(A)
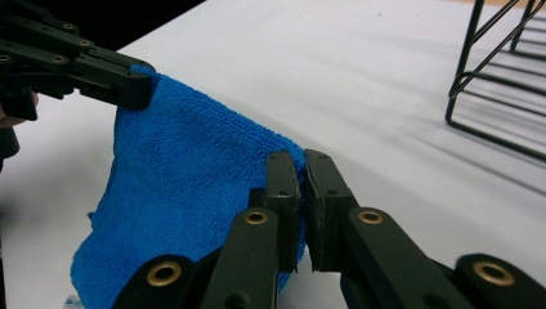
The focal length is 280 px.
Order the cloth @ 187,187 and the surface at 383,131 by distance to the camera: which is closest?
Going with the cloth @ 187,187.
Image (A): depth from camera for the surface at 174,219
About 16.0 cm from the camera.
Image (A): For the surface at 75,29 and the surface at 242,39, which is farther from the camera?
The surface at 242,39, by depth.
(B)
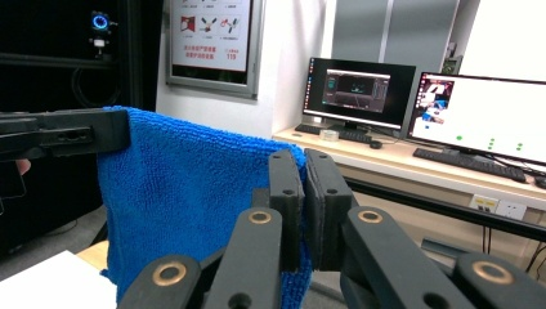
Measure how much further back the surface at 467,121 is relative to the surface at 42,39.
By about 18.7 cm.
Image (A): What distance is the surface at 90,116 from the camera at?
Estimated at 34.8 cm.
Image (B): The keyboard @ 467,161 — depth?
Roughly 131.3 cm.
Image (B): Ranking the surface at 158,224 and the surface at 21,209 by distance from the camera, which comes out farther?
The surface at 21,209 lies farther out.
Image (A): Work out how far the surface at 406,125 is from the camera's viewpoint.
Close to 22.0 cm.
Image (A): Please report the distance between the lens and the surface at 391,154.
20.7 cm from the camera.
